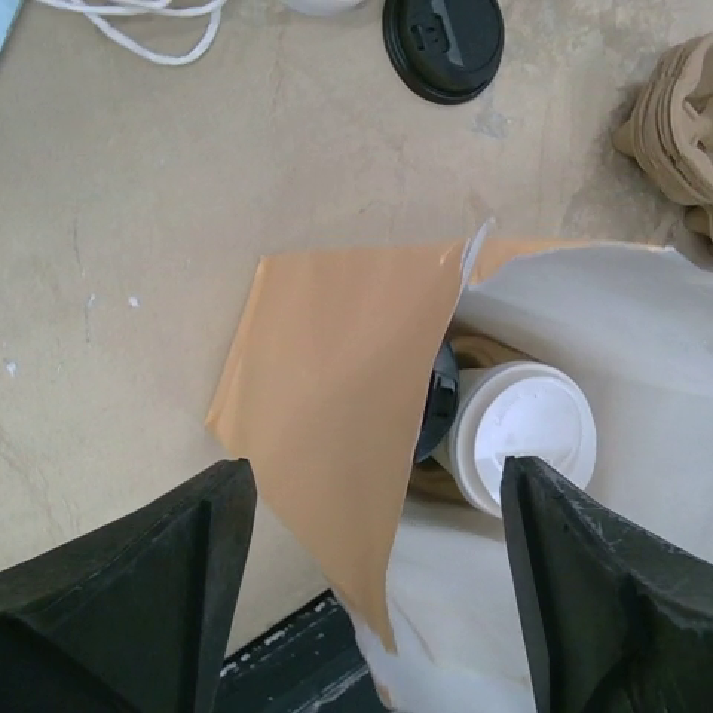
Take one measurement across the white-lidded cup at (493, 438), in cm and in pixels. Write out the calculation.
Real span ≈ 9.1 cm
Endpoints: (435, 459), (588, 406)
Span in the image = √((588 - 435)² + (459 - 406)²) = 162 px
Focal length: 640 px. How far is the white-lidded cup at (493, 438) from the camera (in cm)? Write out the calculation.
Distance from the camera = focal length · real span / span in the image = 640 · 9.1 / 162 = 36.0 cm
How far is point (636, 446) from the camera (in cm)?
34.6
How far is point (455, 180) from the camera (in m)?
0.451
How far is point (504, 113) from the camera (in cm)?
46.3
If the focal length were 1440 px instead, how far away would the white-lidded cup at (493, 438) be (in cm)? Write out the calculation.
Distance from the camera = focal length · real span / span in the image = 1440 · 9.1 / 162 = 80.9 cm
